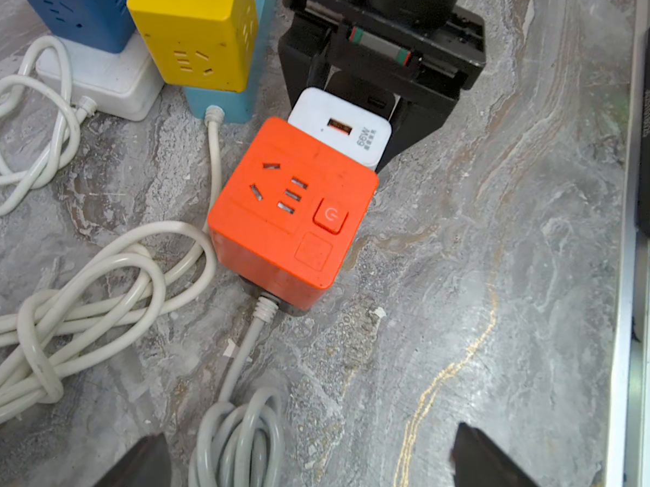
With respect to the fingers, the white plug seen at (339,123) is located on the right.
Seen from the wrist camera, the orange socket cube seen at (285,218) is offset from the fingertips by 1 centimetre to the left.
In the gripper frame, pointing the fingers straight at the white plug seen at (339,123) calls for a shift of 2 centimetres to the right and 5 centimetres up.
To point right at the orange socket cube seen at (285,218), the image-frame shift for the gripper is up.
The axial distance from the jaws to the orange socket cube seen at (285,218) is 9 centimetres.
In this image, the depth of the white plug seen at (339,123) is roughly 19 centimetres.
